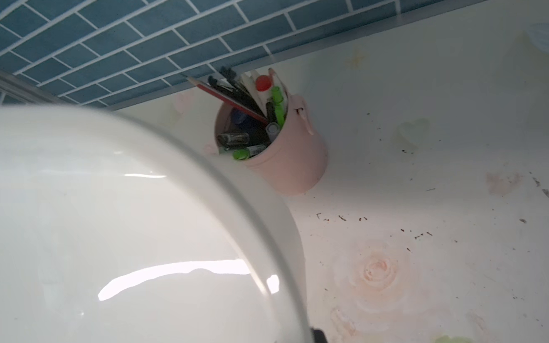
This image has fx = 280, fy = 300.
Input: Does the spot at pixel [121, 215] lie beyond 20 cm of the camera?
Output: no
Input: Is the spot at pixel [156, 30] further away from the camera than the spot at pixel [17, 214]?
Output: yes
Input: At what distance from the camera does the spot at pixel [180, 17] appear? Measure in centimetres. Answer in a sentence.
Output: From the lens, the spot at pixel [180, 17] is about 48.3 cm away.
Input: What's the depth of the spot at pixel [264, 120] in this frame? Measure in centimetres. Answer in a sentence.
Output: Measured from the camera, the spot at pixel [264, 120] is 29.0 cm away.
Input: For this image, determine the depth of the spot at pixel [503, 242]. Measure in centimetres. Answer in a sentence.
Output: Along the camera's viewing axis, the spot at pixel [503, 242] is 25.7 cm out.
